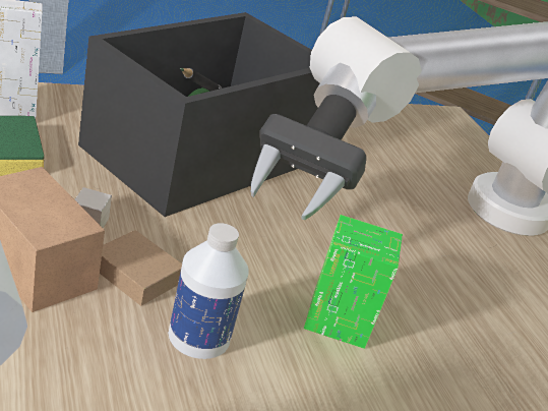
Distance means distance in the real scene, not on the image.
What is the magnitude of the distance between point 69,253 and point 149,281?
0.332 feet

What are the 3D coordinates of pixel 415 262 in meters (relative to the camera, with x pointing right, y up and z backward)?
(0.192, -0.078, -1.065)

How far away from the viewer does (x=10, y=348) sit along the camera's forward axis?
0.440m

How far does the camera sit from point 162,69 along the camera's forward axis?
3.748 feet

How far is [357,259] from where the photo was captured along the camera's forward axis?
2.740 ft

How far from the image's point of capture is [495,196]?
119.9 cm

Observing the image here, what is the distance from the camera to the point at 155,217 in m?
1.013

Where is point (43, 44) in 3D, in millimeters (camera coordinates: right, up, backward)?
(-768, 536, -2542)

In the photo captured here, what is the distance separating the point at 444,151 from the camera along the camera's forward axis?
1372 millimetres

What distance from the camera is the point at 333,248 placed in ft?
2.737

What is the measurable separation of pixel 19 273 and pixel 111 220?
0.621 ft

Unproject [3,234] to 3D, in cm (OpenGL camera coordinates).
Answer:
(-29.3, -3.1, -82.3)

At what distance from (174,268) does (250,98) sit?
0.855 feet

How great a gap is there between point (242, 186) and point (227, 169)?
0.194 ft

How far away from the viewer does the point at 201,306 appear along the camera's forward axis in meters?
0.782

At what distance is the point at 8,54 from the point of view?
1.066m
